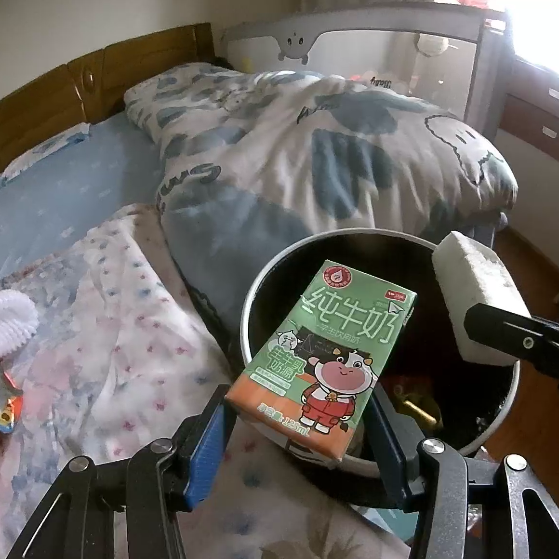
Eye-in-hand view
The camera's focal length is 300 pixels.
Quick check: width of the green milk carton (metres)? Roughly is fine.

0.04

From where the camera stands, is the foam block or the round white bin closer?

foam block

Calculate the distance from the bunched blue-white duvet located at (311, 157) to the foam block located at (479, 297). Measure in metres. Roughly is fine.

0.28

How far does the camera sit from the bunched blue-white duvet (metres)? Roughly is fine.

0.33

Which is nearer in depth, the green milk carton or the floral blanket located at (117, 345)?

green milk carton

